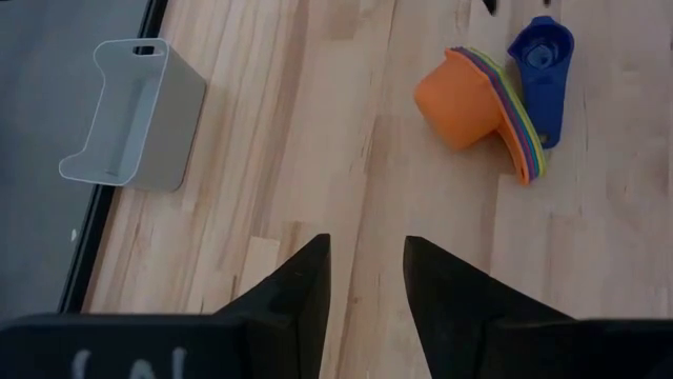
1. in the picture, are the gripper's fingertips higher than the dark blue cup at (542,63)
no
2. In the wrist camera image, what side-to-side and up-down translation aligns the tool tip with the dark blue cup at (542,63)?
right by 7.7 inches, up by 2.4 inches
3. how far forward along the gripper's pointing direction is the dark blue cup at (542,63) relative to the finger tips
10.8 inches
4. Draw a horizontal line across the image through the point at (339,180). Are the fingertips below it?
yes
